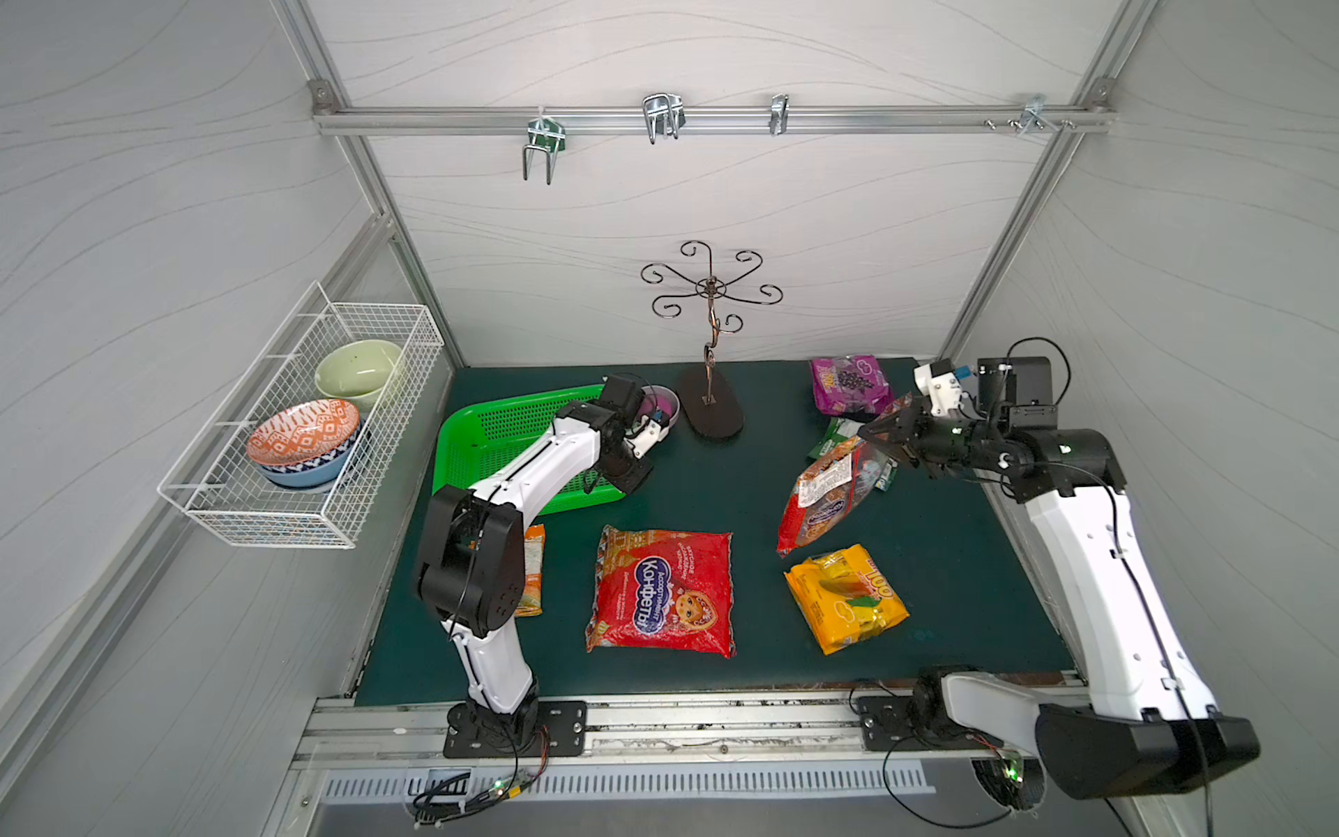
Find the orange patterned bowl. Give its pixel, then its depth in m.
(295, 432), 0.643 m
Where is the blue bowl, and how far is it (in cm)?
(319, 471), 58.0 cm
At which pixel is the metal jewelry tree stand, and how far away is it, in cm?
(710, 400), 114.5 cm
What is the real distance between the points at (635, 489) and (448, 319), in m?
0.665
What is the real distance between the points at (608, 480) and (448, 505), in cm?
36.4
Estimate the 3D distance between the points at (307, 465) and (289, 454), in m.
0.082
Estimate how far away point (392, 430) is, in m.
0.693
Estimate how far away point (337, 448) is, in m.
0.590
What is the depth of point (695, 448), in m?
1.118
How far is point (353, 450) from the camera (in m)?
0.597
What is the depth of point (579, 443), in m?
0.624
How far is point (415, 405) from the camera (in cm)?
75.0
